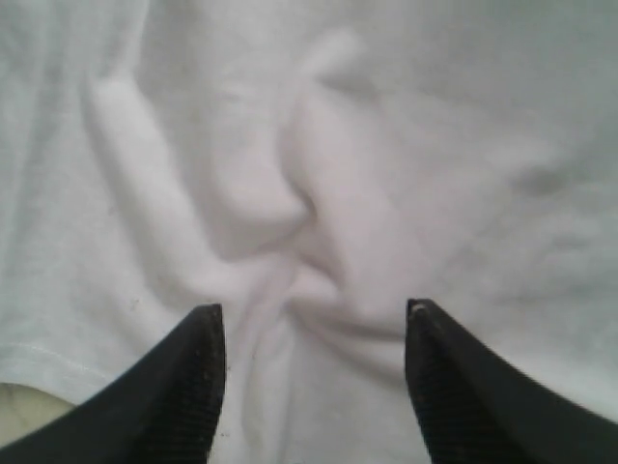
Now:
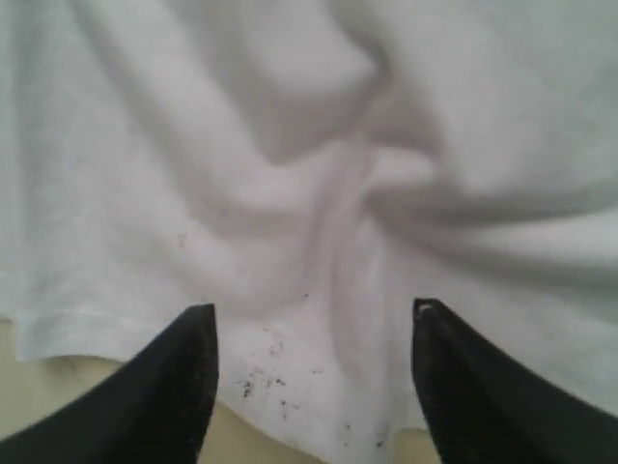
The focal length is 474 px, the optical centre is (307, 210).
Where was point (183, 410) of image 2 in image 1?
on the gripper
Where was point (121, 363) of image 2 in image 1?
[57, 398]
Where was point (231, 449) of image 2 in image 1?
out of view
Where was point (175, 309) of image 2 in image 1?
[116, 358]
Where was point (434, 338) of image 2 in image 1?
on the gripper
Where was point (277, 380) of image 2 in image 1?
hidden
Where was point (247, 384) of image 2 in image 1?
hidden
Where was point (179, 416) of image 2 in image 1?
on the gripper
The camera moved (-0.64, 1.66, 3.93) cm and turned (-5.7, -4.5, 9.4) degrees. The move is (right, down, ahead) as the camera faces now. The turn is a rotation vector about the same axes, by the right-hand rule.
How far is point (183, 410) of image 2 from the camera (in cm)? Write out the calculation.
In image 1: it moves with the camera, so can't triangulate
Depth ≈ 9.5 cm
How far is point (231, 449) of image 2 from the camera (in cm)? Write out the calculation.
In image 1: out of view, so can't triangulate
Depth ≈ 20.0 cm
